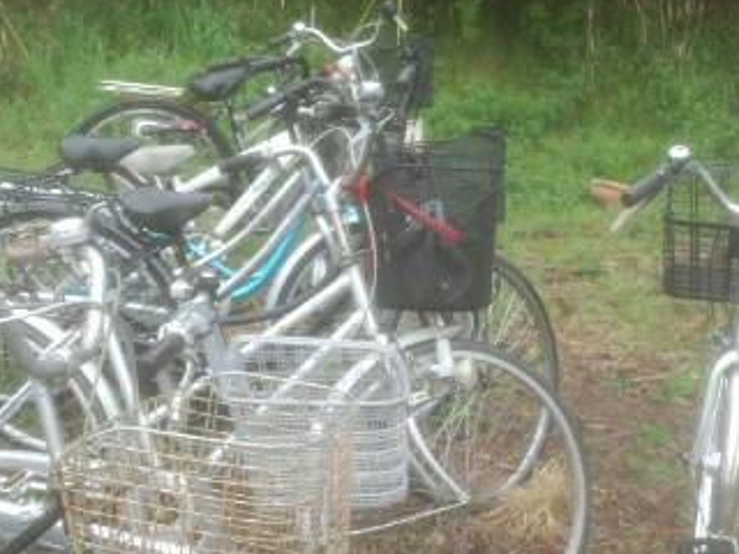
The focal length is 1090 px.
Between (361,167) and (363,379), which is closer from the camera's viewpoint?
(363,379)

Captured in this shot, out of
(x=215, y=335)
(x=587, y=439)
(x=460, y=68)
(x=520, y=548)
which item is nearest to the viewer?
(x=215, y=335)

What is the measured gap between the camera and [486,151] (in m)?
3.40

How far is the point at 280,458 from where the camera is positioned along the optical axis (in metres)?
1.75

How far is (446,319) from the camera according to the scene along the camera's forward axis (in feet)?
12.0

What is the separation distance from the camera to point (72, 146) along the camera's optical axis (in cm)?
389

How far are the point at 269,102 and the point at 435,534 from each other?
7.07 ft

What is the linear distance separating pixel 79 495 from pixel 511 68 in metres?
7.05

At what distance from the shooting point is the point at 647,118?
784cm

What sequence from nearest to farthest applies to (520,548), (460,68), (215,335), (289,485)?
1. (289,485)
2. (215,335)
3. (520,548)
4. (460,68)

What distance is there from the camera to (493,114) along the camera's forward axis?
300 inches

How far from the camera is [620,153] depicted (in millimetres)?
7267

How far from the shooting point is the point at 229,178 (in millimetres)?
4049

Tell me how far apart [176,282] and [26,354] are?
842 millimetres

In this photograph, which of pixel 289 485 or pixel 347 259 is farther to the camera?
pixel 347 259

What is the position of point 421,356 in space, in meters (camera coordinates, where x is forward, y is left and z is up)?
(2.97, -0.14, -0.22)

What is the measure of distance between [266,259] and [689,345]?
6.89 feet

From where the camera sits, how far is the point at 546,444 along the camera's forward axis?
3228 millimetres

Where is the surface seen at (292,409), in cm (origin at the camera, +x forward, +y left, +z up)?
(217, 15, -27)

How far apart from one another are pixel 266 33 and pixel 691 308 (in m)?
4.27

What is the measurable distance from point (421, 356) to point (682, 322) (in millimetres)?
2636

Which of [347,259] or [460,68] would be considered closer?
[347,259]

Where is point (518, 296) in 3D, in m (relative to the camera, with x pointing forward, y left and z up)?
(3.94, -0.54, -0.07)
